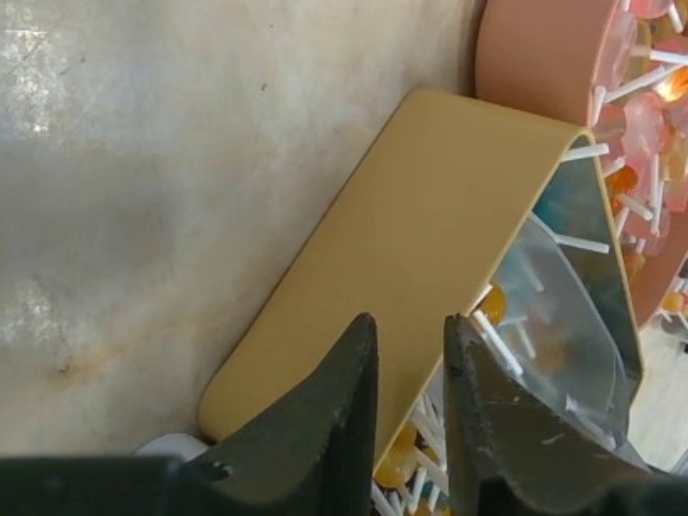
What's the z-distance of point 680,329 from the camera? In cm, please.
Roughly 53.1 centimetres.
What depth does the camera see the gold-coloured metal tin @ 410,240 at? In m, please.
About 0.180 metres.
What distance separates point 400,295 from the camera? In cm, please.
Somewhere near 17.4 centimetres.
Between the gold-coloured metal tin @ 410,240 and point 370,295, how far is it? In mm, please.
Close to 17 millimetres.
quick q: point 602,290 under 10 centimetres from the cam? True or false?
false
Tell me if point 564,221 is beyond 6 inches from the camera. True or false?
true
